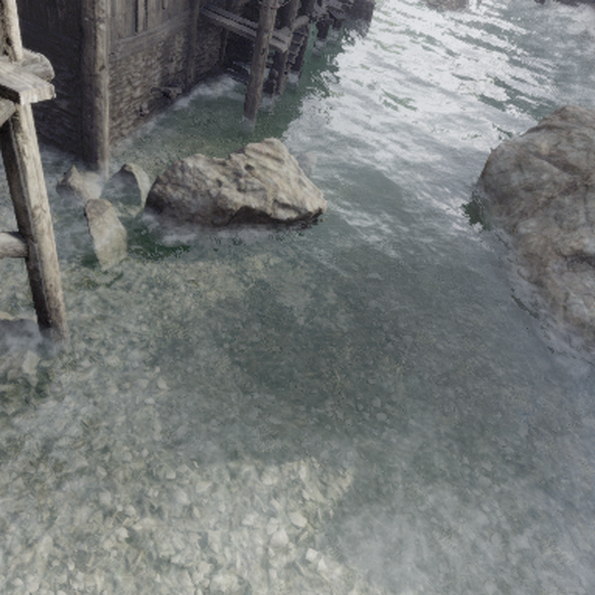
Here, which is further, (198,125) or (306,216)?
(198,125)

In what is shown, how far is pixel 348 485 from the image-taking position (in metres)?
7.84

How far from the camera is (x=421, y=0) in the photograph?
38.5 metres

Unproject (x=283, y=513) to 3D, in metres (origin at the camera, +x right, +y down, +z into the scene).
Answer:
(-0.24, 3.15, 7.19)

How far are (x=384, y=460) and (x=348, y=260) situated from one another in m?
5.33

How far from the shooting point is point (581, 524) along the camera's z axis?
8.43 m

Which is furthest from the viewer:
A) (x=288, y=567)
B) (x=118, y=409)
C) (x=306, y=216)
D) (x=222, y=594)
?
(x=306, y=216)

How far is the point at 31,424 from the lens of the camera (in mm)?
6925

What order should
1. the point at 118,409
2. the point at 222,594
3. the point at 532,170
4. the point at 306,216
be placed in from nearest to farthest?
1. the point at 222,594
2. the point at 118,409
3. the point at 306,216
4. the point at 532,170

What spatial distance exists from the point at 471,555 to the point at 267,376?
4.14 meters

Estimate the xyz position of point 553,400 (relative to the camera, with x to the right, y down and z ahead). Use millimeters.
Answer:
(5036, 2061, 10447)

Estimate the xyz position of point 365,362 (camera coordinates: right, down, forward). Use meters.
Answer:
(1.28, 1.29, 9.89)

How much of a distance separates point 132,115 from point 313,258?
5.90m

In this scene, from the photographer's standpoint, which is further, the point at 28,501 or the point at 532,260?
the point at 532,260

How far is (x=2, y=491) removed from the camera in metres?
6.18

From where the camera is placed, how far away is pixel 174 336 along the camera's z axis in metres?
8.97

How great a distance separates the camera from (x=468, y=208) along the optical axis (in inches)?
611

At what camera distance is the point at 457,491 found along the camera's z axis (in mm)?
8287

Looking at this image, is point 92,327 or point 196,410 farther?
point 92,327

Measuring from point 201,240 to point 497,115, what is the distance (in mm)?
17363

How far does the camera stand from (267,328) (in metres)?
9.82

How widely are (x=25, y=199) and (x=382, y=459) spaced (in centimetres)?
666

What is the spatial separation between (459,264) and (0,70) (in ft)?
36.9
